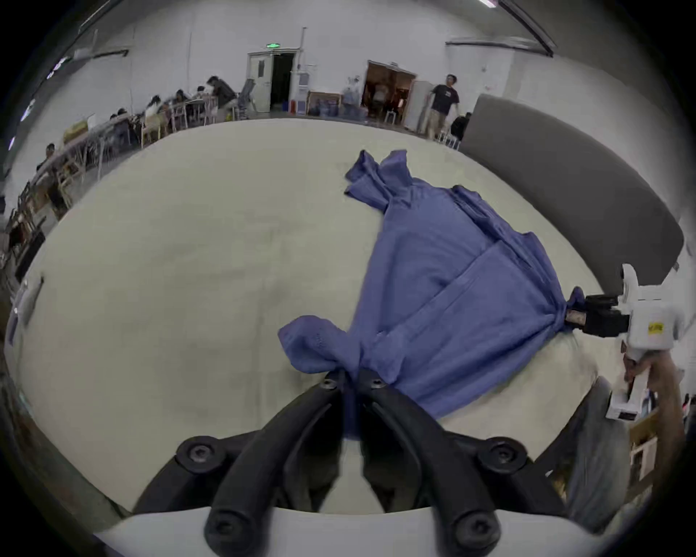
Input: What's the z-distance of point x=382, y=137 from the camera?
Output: 0.778 meters
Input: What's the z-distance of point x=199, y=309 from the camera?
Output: 0.155 meters
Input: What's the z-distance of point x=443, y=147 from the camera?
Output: 1.029 meters
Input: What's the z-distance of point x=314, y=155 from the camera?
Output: 0.445 meters
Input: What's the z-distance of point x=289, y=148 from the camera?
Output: 0.468 meters
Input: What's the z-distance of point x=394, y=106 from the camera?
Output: 5.477 meters
